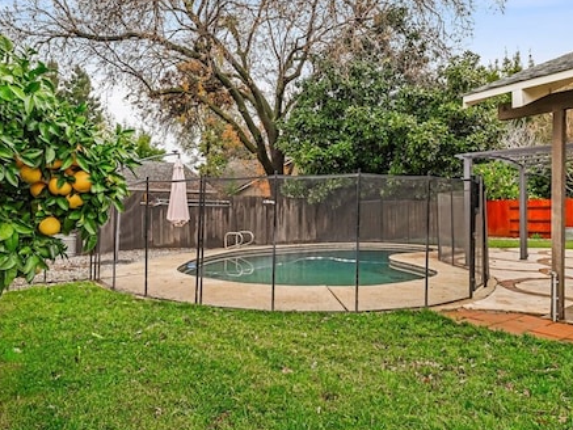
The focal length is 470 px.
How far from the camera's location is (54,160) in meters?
1.58

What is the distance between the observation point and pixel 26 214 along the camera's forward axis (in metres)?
1.61

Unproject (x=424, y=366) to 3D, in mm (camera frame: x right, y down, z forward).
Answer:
(1061, 1172, 3676)

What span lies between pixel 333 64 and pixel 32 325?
10.4m

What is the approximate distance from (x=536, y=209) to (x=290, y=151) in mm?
9397

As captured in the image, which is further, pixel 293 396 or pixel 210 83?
pixel 210 83

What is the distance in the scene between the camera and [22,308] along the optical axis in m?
5.60

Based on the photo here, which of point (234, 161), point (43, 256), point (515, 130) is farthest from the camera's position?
point (234, 161)

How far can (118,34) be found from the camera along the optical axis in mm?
12443

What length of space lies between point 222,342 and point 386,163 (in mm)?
9864

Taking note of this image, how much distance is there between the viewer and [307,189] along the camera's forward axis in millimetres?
12560

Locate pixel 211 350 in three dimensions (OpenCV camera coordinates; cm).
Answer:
(-66, 118, 405)

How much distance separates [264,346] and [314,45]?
1071 cm

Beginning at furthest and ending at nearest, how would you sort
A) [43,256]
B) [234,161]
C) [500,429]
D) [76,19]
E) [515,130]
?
1. [234,161]
2. [515,130]
3. [76,19]
4. [500,429]
5. [43,256]

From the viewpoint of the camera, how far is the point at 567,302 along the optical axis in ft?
19.3

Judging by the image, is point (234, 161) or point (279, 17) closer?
point (279, 17)

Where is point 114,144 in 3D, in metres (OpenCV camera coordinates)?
(-0.69, -0.28, 1.83)

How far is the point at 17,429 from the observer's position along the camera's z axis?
2689 mm

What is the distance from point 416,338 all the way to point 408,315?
0.88 m

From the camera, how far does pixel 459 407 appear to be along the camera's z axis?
2.96m

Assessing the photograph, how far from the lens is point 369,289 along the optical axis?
691 cm

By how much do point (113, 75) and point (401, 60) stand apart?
8.32m
